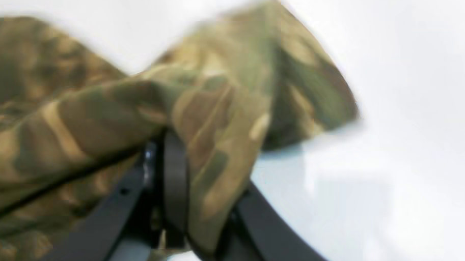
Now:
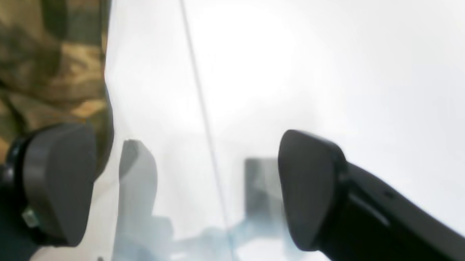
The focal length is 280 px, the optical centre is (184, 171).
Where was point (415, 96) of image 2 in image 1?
[346, 44]
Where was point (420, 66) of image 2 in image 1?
[348, 25]
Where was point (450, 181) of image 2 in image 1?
[373, 94]
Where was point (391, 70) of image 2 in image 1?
[330, 30]
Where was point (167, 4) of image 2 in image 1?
[195, 7]
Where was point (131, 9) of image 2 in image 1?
[174, 13]
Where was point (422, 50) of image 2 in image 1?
[347, 16]
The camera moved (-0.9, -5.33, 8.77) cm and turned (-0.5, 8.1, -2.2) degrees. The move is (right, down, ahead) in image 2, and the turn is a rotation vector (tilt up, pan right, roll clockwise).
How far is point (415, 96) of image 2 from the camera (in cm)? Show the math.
Same point in image 1: (346, 44)
Lens distortion: small
With the camera's turn undone = (346, 44) rotated by (0.5, -8.1, 2.2) degrees = (302, 55)
Parallax in x = 302 - 415 = -113 px
Pixels from centre = 302 - 184 = 118 px
Depth = (focal length × move right - pixels from centre × move ahead) / parallax = (280 × (-0.9) - 118 × 8.77) / (-113) = (-252 - 1034.86) / (-113) = -1286.86 / (-113) = 11.4 cm
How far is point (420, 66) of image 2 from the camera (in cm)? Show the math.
Same point in image 1: (348, 25)
Lens distortion: small
With the camera's turn undone = (348, 25) rotated by (0.5, -8.1, 2.2) degrees = (304, 37)
Parallax in x = 304 - 420 = -116 px
Pixels from centre = 304 - 184 = 120 px
Depth = (focal length × move right - pixels from centre × move ahead) / parallax = (280 × (-0.9) - 120 × 8.77) / (-116) = (-252 - 1052.4) / (-116) = -1304.4 / (-116) = 11.2 cm
